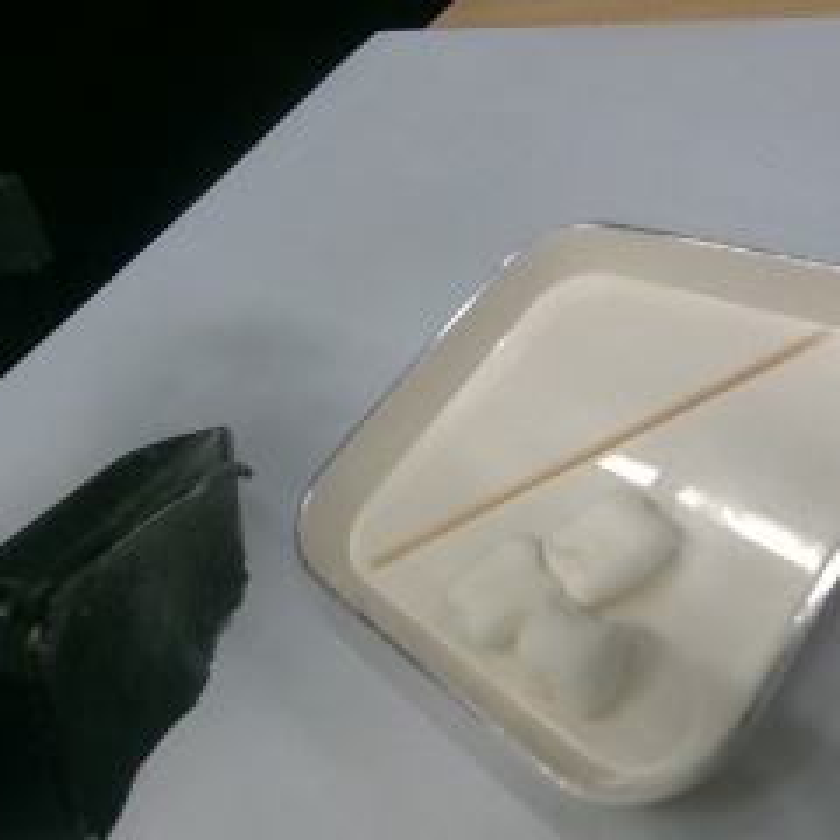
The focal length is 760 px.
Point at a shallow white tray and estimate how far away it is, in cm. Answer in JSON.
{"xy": [705, 376], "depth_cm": 22.7}
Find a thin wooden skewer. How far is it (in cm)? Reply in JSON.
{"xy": [782, 355], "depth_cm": 22.0}
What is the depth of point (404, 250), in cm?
34.3
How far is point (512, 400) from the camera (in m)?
0.254
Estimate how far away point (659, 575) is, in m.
0.194
